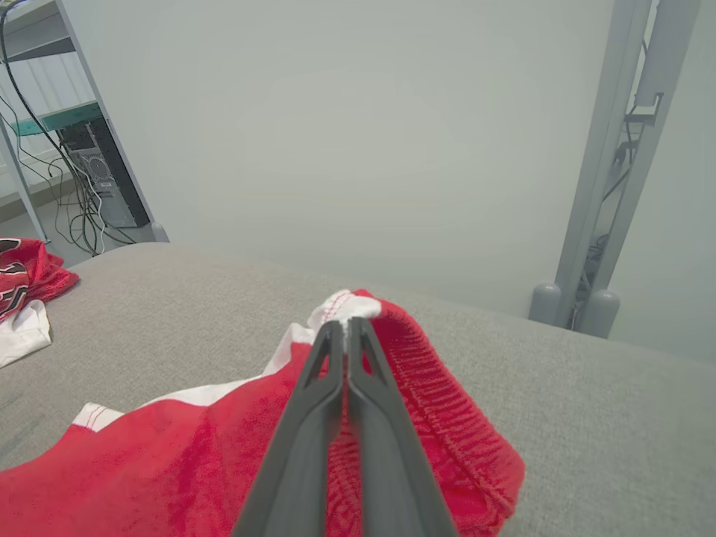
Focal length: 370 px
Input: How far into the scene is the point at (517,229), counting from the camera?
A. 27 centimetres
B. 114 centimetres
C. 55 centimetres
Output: C.
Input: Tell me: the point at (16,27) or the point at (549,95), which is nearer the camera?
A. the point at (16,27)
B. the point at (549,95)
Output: B.
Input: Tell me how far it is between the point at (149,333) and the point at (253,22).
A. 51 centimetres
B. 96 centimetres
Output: A.
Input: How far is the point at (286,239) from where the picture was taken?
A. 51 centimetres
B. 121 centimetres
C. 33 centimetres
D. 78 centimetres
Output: D.
